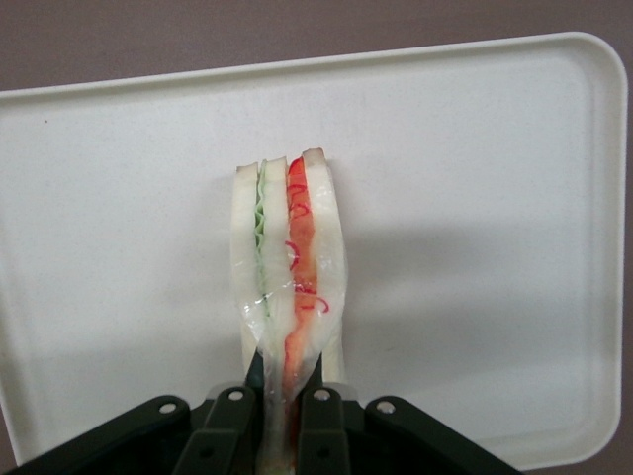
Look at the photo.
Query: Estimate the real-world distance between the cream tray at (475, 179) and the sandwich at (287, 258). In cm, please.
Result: 13.9 cm
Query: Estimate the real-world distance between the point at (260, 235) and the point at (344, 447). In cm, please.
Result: 8.8 cm
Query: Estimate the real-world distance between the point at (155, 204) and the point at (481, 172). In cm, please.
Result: 19.2 cm
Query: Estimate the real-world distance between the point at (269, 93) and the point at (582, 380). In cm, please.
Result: 27.1 cm
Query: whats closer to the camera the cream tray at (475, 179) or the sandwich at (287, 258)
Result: The sandwich
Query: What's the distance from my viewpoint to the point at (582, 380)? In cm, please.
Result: 25.3 cm
